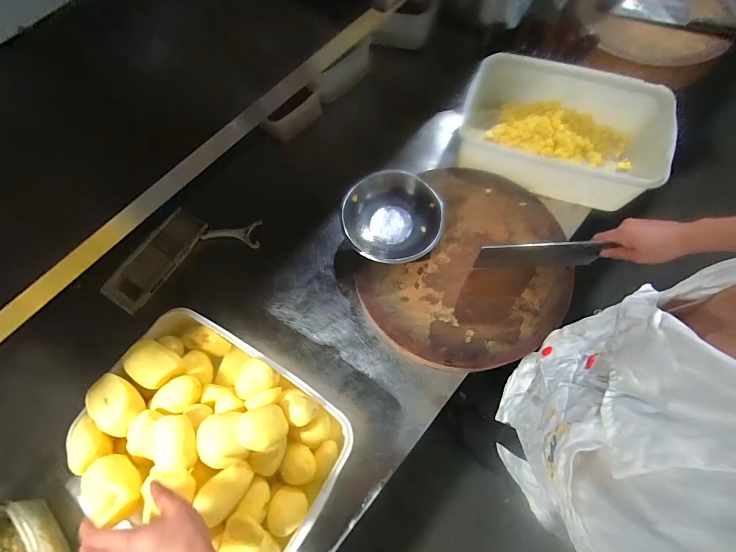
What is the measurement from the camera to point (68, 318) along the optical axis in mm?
772

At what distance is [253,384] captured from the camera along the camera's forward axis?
56.1 centimetres

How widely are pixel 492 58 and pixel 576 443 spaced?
0.88 meters

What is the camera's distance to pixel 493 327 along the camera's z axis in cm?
65.8

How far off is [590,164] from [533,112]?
197mm

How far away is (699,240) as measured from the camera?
53.0 cm

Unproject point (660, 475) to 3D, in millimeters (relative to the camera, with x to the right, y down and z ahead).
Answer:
(166, 113, 195)

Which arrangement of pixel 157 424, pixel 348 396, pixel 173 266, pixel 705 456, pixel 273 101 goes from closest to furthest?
1. pixel 705 456
2. pixel 157 424
3. pixel 348 396
4. pixel 173 266
5. pixel 273 101

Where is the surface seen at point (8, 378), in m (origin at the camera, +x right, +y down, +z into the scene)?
(-0.791, 0.225, 0.754)

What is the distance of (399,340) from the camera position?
0.66 meters

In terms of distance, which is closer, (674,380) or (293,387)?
(674,380)

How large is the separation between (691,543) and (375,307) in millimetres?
537

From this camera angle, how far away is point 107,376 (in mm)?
588

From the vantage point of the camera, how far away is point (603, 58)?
2.947 feet

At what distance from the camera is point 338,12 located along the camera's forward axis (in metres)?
0.72

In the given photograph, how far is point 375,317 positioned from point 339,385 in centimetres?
16.4

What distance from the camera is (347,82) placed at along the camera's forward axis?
41.08 inches

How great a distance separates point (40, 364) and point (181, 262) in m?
0.36

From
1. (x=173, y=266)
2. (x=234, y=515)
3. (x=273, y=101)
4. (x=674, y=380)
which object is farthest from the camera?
(x=273, y=101)

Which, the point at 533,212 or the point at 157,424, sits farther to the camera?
the point at 533,212

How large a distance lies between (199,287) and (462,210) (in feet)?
2.18

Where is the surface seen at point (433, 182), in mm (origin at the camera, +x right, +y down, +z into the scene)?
(146, -208, 762)

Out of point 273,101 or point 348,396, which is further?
point 273,101
